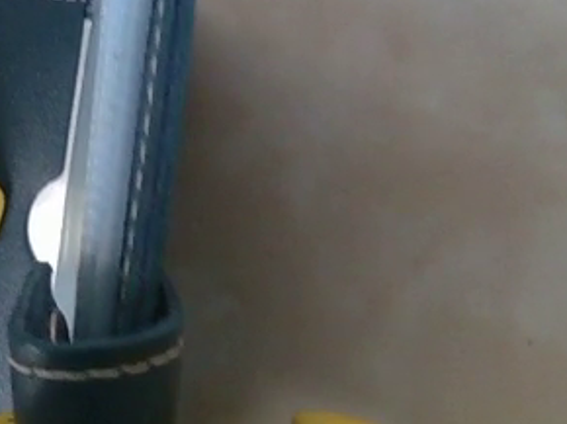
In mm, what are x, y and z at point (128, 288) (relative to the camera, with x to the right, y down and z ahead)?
(-18, 9, 89)

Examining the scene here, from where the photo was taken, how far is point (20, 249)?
14.8cm

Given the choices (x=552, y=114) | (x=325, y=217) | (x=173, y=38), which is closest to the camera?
(x=173, y=38)

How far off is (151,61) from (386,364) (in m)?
0.063

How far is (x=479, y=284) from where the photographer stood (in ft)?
0.378

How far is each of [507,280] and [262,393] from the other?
48mm

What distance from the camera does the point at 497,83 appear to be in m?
0.113

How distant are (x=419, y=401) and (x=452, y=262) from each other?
0.071 feet

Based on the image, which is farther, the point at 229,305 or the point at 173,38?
the point at 229,305

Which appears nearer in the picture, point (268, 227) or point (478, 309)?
point (478, 309)

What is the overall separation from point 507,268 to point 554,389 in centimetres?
1.7

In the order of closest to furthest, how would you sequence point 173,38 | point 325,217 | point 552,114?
point 173,38
point 552,114
point 325,217

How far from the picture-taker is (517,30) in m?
0.111

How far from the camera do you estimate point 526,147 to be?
11.1cm

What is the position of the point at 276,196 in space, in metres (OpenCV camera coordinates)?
(-0.002, -0.003, 0.135)

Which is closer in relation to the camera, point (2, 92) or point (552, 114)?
point (552, 114)

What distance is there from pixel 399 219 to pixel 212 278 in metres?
0.039

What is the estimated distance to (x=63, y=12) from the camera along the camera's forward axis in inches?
5.82

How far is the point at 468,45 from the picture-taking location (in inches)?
4.54

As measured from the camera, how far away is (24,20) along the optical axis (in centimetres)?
14.3

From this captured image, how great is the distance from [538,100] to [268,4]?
50 millimetres

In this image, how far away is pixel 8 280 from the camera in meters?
0.150

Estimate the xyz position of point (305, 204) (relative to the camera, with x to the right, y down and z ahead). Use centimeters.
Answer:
(0.3, -0.1, 13.2)
